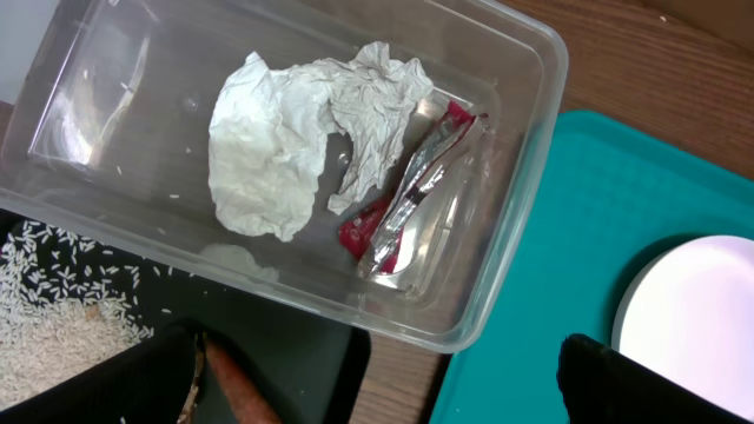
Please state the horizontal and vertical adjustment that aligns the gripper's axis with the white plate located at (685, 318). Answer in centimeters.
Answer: right: 26.6cm, then down: 15.4cm
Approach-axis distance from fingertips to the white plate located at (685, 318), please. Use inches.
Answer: 7.3in
